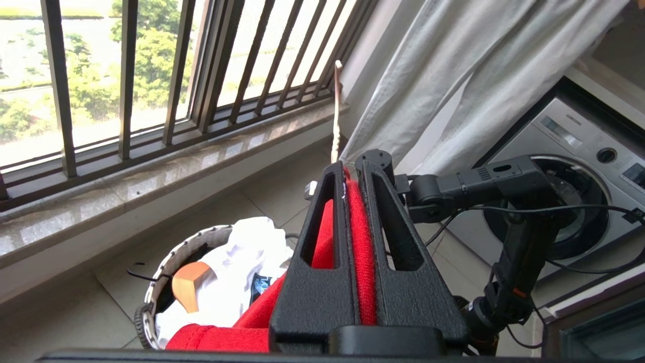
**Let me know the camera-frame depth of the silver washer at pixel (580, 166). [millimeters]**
About 1299mm from the camera.

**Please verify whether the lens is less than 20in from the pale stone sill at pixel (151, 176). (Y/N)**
N

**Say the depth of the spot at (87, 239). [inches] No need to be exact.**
Depth: 33in.

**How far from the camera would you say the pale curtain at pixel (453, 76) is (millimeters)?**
It's about 873mm away.

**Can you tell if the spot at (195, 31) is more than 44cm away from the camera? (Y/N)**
Y

